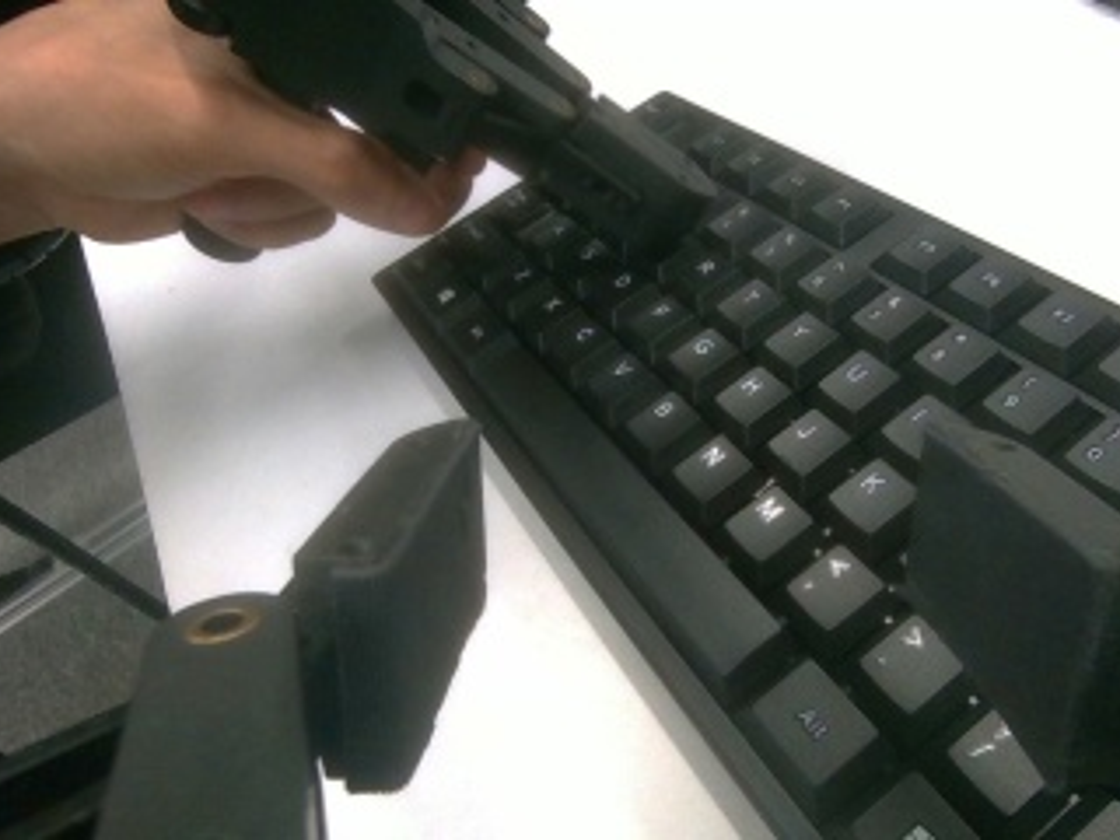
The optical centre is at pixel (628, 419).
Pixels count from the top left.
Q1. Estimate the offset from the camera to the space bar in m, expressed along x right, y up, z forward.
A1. (0.015, -0.037, 0.146)

